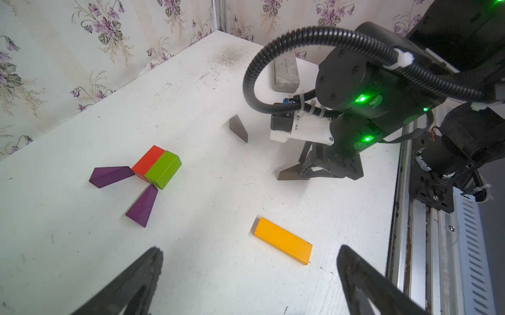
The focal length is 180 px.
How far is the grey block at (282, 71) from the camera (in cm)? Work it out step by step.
True span ~ 6.8 cm
Edge pixels: (274, 71), (298, 71)
Span in the image = 298 - 274 = 24 px
Depth = focal length * true span / span in the image = 180 * 6.8 / 24 = 51.0 cm
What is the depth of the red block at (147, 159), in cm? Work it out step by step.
True span ~ 6.3 cm
Edge pixels: (138, 177), (155, 146)
Span in the image = sqrt((155 - 138)**2 + (177 - 146)**2) = 35 px
Depth = focal length * true span / span in the image = 180 * 6.3 / 35 = 32.4 cm
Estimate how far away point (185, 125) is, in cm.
42.4
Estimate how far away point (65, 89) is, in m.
0.418
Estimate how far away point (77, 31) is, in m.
0.402
